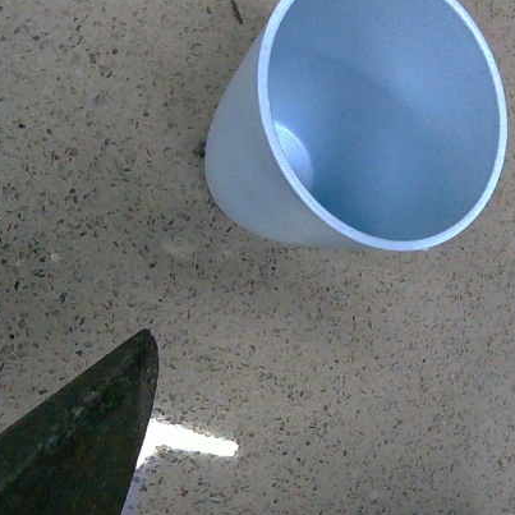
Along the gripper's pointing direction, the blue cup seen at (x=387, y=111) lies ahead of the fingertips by 11.5 centimetres.
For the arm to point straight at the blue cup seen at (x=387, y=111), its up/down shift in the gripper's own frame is 1.9 centimetres up.
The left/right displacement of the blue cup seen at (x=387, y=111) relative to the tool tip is 1.5 centimetres to the right.
